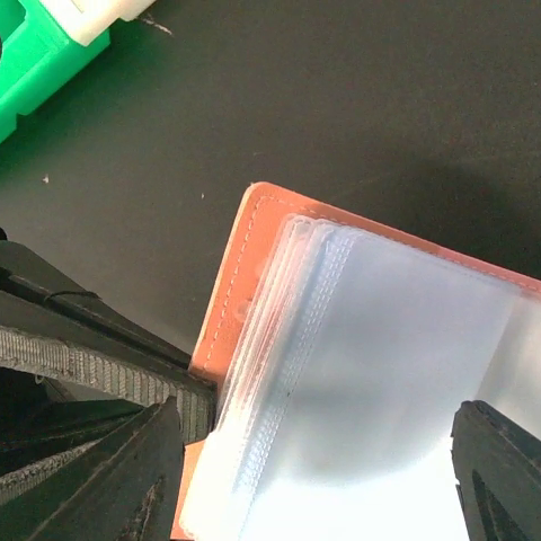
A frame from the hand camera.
The wallet relative to the end effector axis, up/down, as seen from the wrist camera? Answer in a sentence.
Offset is 1.1 centimeters up.
